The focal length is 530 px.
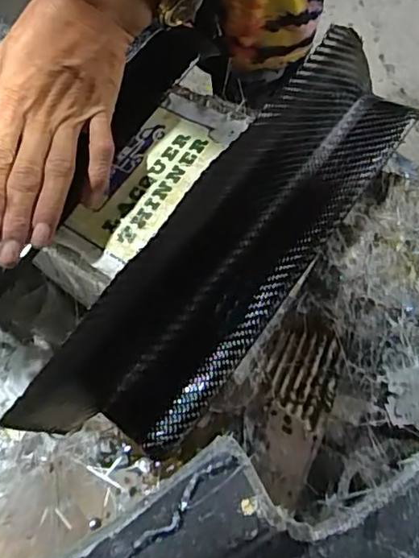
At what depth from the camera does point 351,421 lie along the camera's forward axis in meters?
0.406

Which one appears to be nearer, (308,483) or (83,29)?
(83,29)

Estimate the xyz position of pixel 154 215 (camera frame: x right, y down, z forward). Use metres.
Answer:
(-0.036, -0.044, 0.345)

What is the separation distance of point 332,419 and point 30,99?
0.302 metres

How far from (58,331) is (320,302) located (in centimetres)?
20.6

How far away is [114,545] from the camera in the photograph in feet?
0.932

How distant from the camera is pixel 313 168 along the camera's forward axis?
1.047ft

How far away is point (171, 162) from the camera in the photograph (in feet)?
1.180

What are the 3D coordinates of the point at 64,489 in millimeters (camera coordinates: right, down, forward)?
(-99, 138, 402)

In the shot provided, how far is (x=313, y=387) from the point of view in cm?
40.8

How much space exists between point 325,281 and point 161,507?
213mm

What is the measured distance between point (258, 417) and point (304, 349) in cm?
6.0

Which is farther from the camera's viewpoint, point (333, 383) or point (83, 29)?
point (333, 383)

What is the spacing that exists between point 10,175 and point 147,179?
0.297 feet

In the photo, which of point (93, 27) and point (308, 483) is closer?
point (93, 27)

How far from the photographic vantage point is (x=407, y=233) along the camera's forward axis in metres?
0.442

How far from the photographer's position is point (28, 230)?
1.011 feet

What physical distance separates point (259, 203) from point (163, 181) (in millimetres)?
78

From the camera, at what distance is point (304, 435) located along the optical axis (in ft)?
1.298

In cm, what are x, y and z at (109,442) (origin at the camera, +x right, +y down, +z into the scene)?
(-7.2, 11.3, 41.6)

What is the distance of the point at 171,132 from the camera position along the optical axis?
14.64 inches
